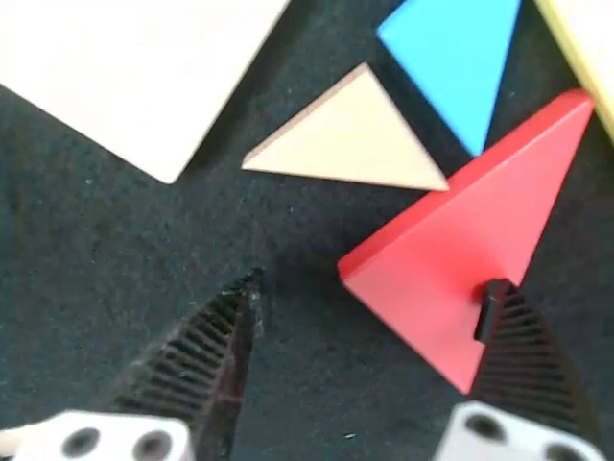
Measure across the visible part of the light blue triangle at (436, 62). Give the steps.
Actual span ~ 2.6 cm
Edge pixels: (388, 50), (500, 79)
Apparent span = sqrt((500 - 388)**2 + (79 - 50)**2) = 116 px
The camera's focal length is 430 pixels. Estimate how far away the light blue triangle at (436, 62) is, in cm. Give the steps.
Depth = focal length * actual span / apparent span = 430 * 2.6 / 116 = 9.6 cm
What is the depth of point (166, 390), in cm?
8.6
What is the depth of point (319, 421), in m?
0.157
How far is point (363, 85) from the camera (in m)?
0.091
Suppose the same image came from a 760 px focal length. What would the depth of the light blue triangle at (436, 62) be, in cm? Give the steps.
Depth = focal length * actual span / apparent span = 760 * 2.6 / 116 = 17.0 cm
